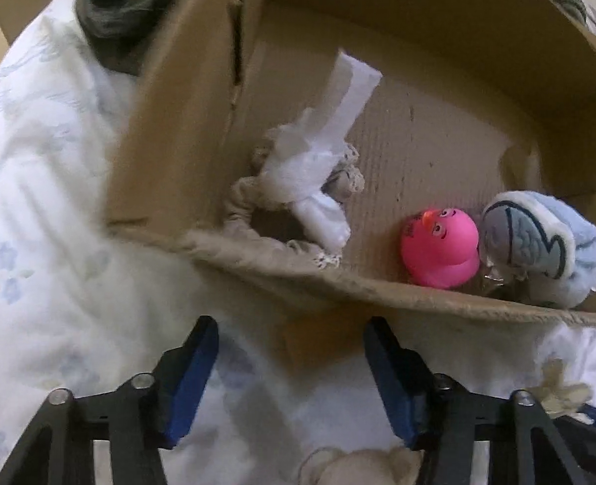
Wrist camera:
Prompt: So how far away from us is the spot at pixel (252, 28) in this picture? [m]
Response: 0.132 m

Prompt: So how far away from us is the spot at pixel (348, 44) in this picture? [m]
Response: 0.169 m

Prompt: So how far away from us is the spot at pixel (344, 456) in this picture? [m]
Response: 0.118 m

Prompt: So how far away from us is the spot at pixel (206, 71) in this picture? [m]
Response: 0.078 m

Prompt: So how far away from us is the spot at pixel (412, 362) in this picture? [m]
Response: 0.088 m

